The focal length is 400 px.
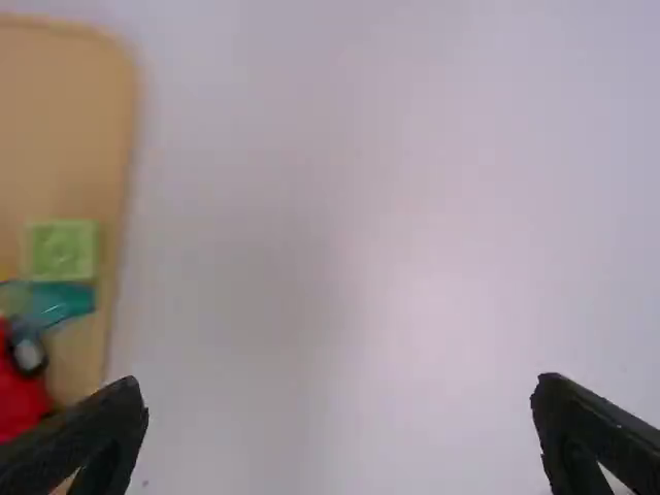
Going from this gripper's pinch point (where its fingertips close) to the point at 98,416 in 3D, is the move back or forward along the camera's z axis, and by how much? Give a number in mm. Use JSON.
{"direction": "back", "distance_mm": 18}

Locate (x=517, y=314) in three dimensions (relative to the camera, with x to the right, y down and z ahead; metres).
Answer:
(0.116, 0.041, 0.262)

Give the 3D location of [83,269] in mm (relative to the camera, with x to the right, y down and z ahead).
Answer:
(-149, 11, 233)

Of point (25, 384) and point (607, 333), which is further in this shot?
point (607, 333)

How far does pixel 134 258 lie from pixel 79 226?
3.5cm

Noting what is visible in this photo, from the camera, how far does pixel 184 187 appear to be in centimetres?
24.8

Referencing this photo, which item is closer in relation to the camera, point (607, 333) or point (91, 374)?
point (91, 374)

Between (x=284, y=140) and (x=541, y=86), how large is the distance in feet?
0.576

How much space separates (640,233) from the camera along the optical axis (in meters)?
0.269

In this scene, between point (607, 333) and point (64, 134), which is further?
point (607, 333)

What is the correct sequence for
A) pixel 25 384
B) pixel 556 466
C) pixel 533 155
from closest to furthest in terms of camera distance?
pixel 556 466
pixel 25 384
pixel 533 155

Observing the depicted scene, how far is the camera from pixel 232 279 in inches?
9.80

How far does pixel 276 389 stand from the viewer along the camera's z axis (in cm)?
25.0

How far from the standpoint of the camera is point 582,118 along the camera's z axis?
268 mm

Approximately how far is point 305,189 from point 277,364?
0.363ft

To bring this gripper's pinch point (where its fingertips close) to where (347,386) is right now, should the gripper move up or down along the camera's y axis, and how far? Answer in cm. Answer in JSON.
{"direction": "down", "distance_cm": 5.0}

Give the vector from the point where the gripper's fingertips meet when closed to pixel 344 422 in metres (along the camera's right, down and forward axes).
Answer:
(0.003, 0.073, 0.158)

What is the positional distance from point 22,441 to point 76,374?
20.9 cm

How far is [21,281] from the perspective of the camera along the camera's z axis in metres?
0.220

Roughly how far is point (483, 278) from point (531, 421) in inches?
3.89

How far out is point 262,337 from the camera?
0.820 ft

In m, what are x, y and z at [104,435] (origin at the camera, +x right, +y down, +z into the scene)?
(-0.046, 0.036, 0.079)

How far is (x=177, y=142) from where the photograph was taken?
248 millimetres

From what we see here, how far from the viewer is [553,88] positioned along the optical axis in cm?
26.7

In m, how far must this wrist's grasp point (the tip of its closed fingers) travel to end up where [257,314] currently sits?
0.163

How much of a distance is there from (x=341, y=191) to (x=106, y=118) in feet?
0.491

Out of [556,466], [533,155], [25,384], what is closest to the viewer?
[556,466]
